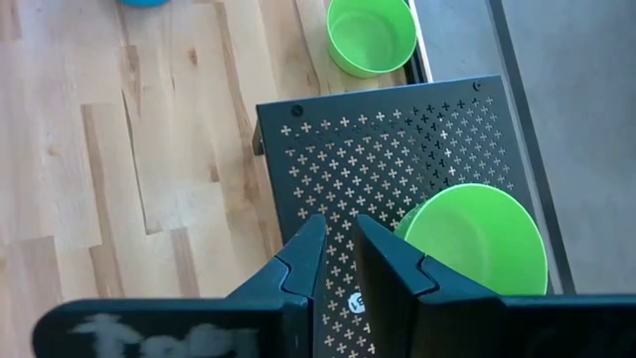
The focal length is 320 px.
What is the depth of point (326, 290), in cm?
24.3
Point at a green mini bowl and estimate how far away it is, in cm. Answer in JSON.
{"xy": [370, 24], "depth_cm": 44.2}
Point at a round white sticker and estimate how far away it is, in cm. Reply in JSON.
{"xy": [354, 301], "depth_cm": 24.7}
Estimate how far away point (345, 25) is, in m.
0.432
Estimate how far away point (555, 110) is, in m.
1.621
